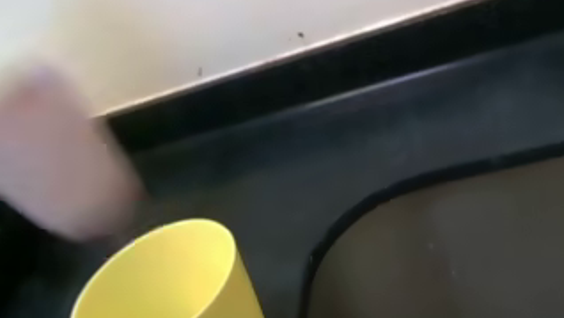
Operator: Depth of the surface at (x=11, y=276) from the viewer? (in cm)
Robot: Approx. 45.7 cm
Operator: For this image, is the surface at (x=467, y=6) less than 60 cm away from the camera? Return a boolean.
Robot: True
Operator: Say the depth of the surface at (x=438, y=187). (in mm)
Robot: Approx. 362 mm
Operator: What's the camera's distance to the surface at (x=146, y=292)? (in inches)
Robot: Approx. 10.7 in
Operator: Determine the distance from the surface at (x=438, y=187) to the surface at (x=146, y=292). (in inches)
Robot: Approx. 7.4 in
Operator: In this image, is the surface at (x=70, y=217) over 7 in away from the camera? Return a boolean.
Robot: True
